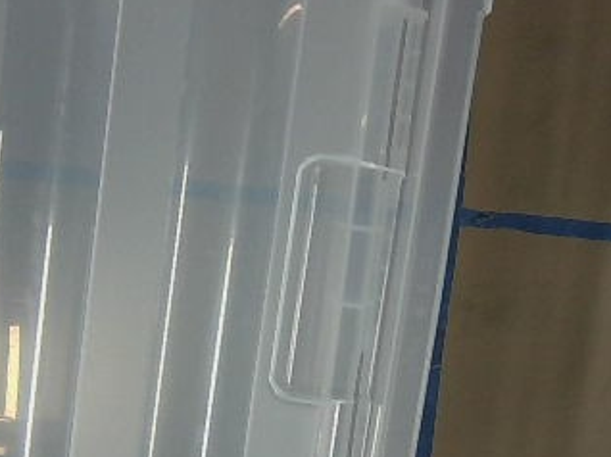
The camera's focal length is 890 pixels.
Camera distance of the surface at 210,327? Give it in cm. approx. 48.8 cm
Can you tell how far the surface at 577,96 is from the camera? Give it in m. approx. 0.476 m
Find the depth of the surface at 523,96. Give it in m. approx. 0.477 m
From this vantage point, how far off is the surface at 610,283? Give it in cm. approx. 47.9 cm
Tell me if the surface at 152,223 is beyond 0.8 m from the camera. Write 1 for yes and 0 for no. 0
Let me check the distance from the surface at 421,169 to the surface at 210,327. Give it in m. approx. 0.196 m
